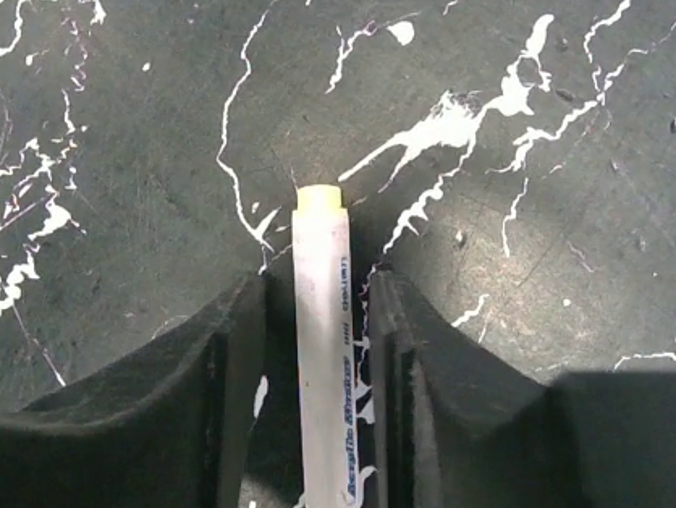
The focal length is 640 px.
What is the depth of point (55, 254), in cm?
15.7
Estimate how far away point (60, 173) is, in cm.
15.8
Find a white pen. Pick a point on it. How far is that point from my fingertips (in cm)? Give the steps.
Where the fingertips would meet: at (315, 283), depth ≈ 14.9 cm
White pen: at (325, 366), depth ≈ 14.7 cm
Ahead = object depth - fingertip depth = 14.7 - 14.9 = -0.2 cm
Right of the fingertips ≈ 0.2 cm
Down from the fingertips ≈ 1.9 cm
Distance = √(ahead² + right² + down²) = √((-0.2)² + 0.2² + 1.9²) = 1.9 cm
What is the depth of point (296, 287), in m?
0.149
